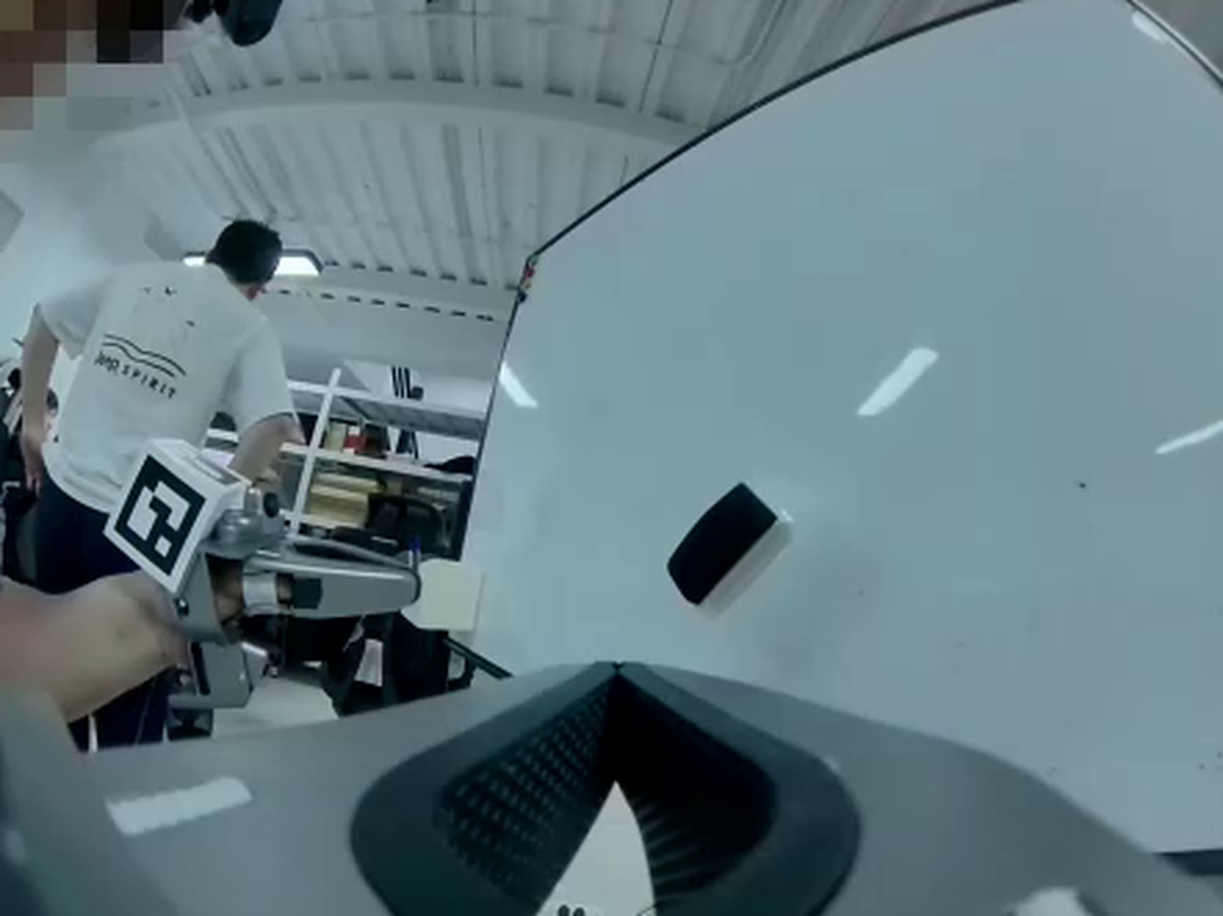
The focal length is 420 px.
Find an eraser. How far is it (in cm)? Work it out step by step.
Pixel: (723, 546)
Endpoints: (684, 599), (765, 504)
Size in the image = √((765 − 684)² + (599 − 504)²) = 125 px
True size ≈ 11.5 cm
Distance from the camera = focal length × true size / size in the image = 420 × 11.5 / 125 = 38.6 cm
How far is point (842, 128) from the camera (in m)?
0.439
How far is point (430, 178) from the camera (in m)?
2.387
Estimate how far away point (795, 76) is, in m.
1.676
